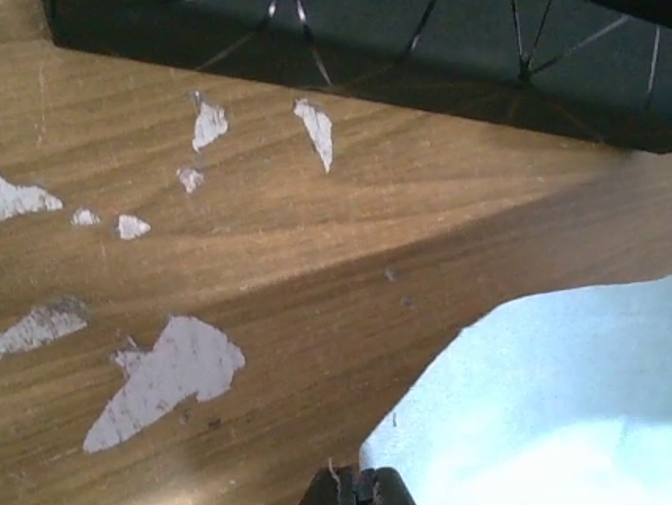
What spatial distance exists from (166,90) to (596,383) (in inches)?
4.15

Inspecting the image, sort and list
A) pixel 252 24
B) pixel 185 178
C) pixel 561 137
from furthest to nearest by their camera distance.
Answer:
pixel 561 137, pixel 185 178, pixel 252 24

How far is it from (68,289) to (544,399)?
0.310 ft

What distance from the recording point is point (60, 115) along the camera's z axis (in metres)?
0.114

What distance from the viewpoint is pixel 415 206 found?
0.481 ft

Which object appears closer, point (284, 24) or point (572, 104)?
point (284, 24)

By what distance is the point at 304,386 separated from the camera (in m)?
0.134

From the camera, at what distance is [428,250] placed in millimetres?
148

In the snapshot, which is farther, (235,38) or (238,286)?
(238,286)

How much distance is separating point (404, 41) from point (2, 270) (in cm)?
8.2

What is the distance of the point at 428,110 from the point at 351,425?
75 millimetres

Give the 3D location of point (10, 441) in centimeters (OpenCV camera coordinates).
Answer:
(-5.8, 3.4, 11.0)

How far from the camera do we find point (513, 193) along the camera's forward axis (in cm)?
16.0

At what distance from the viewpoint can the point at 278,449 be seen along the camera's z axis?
0.131 m

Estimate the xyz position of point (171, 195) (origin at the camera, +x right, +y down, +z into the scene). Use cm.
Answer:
(-3.2, -1.1, 12.2)

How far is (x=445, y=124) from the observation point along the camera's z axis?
0.493 ft

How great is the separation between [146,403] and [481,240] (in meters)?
0.088

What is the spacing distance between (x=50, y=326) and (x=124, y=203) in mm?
26

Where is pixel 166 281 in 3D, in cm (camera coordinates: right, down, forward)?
(-3.3, 0.6, 12.2)

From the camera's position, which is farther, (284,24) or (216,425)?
(216,425)

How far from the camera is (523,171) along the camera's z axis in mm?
161

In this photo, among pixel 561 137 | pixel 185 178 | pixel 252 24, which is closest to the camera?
pixel 252 24

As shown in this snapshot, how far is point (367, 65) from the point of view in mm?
117
